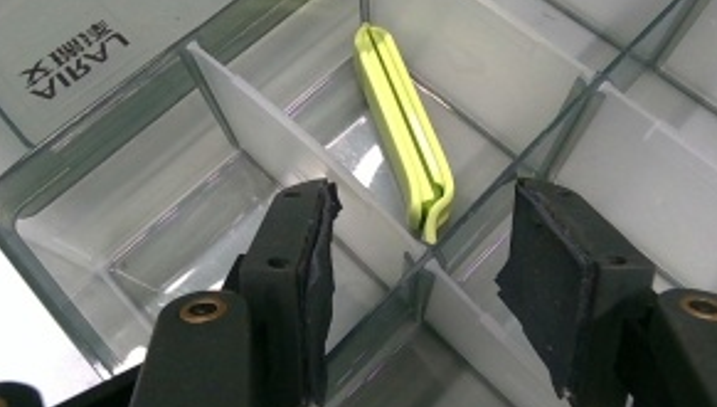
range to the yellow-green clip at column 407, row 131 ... 12.9 cm
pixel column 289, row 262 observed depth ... 7.0 cm
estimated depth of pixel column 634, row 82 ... 14.5 cm
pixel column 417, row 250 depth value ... 8.7 cm
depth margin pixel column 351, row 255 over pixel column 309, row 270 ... 5.7 cm
